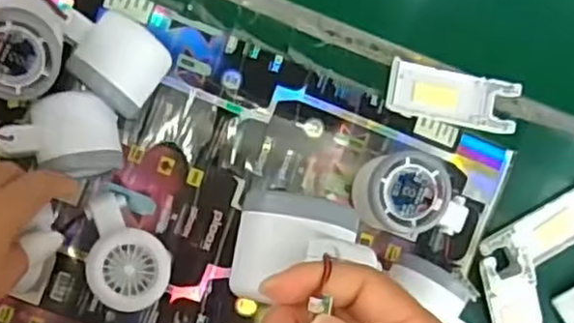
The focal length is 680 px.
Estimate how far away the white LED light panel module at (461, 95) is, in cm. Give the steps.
Edge pixels: (386, 94), (515, 123)
Actual span ~ 10.4 cm
Apparent span = sqrt((515 - 386)**2 + (123 - 94)**2) = 132 px
Depth = focal length * actual span / apparent span = 680 * 10.4 / 132 = 53.6 cm
